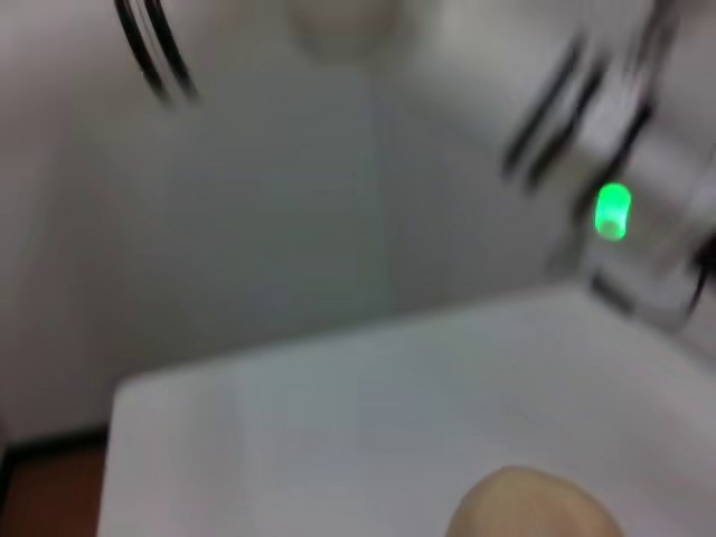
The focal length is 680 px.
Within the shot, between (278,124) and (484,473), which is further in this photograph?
(278,124)

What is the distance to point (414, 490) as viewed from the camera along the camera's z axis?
525 mm

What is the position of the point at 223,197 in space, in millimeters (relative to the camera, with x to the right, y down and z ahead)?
(-249, -127, 1185)

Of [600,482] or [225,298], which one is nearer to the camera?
[600,482]

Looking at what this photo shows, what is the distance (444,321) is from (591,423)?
212 mm

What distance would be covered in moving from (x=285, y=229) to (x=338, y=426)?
671 mm

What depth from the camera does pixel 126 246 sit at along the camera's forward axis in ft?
3.97

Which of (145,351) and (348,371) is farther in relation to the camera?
(145,351)

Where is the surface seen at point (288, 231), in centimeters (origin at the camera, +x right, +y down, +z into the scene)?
(-14.1, -7.1, 122.8)

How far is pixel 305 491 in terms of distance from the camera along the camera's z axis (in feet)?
1.76

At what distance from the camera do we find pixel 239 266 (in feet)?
4.11

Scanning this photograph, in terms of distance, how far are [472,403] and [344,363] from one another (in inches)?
5.66

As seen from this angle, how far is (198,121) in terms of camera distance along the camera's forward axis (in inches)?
44.09

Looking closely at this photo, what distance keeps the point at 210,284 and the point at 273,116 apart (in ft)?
1.12

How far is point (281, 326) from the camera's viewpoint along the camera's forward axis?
1.32 metres

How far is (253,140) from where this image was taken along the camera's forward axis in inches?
45.00

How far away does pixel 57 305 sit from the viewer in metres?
1.25

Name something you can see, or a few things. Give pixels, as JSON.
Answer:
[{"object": "pastry", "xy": [538, 510]}]
